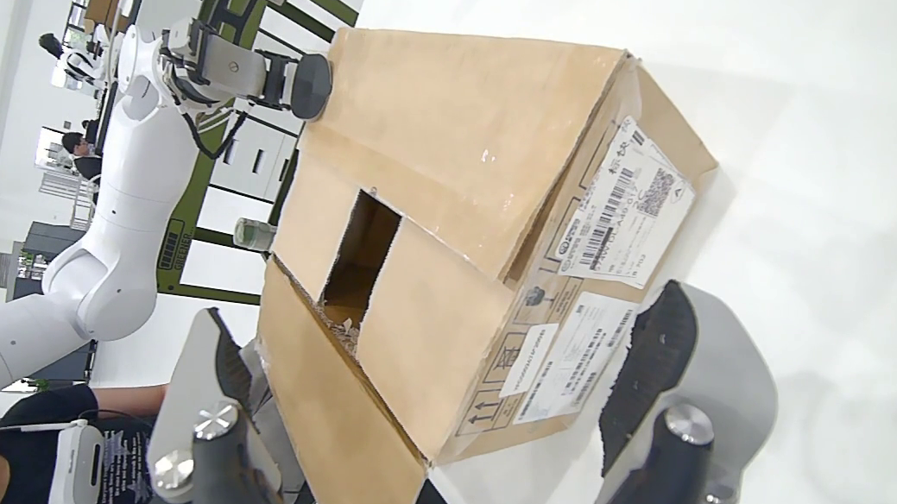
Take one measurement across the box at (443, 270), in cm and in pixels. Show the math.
True size ~ 32.3 cm
Opposite edges: (291, 190), (609, 357)
Apparent size = sqrt((609 - 291)**2 + (357 - 190)**2) = 359 px
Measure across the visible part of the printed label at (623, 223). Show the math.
True size ~ 8.0 cm
Opposite edges: (596, 278), (661, 152)
Apparent size = sqrt((661 - 596)**2 + (278 - 152)**2) = 142 px
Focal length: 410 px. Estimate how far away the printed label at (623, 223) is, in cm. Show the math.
Depth = focal length * true size / apparent size = 410 * 8.0 / 142 = 23.1 cm
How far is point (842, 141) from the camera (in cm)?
23.2
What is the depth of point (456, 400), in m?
0.23
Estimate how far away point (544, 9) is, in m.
0.42
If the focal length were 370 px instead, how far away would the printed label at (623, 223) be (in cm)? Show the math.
Depth = focal length * true size / apparent size = 370 * 8.0 / 142 = 20.8 cm
